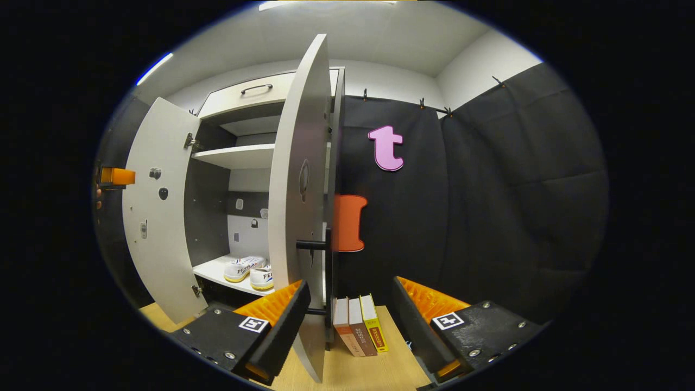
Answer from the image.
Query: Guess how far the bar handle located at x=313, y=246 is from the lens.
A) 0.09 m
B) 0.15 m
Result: B
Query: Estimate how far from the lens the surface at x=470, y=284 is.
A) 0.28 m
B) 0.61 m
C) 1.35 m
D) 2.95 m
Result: B
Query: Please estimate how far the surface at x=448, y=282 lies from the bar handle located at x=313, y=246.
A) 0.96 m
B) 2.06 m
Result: A
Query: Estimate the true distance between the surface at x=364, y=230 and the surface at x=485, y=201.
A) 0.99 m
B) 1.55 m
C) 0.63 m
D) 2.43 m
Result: C
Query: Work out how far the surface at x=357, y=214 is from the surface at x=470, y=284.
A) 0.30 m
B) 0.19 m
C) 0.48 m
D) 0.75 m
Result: D
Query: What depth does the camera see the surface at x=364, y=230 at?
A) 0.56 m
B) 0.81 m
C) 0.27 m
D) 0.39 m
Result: B
